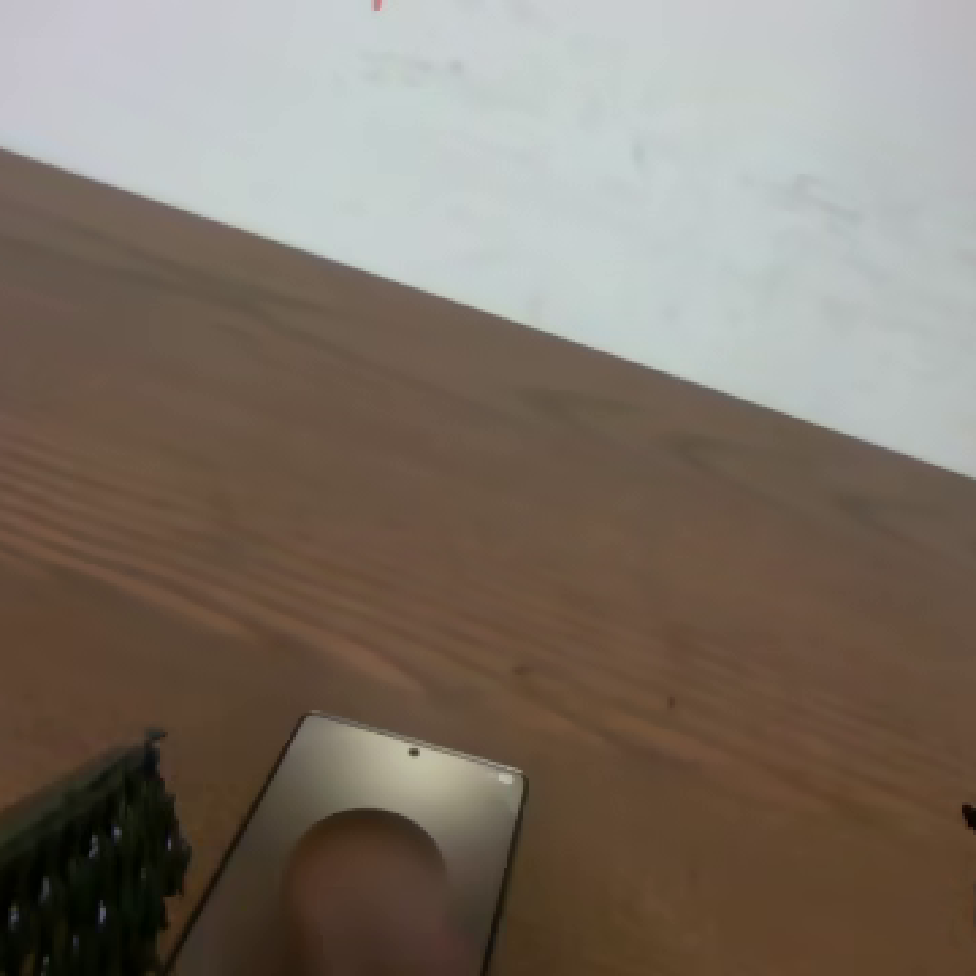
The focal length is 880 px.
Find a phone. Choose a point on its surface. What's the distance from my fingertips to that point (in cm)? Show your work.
Where the fingertips would meet: at (592, 801), depth ≈ 9.5 cm
Phone: at (361, 871), depth ≈ 24.5 cm
Forward = object depth − fingertip depth = 24.5 − 9.5 = 15.0 cm
Right of the fingertips ≈ -6.6 cm
Down from the fingertips ≈ 7.3 cm
Straight-line distance = √(forward² + right² + down²) = √(15.0² + (-6.6)² + 7.3²) = 17.9 cm
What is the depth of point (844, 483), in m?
0.566
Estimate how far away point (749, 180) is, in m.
0.556
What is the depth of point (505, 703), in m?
0.324
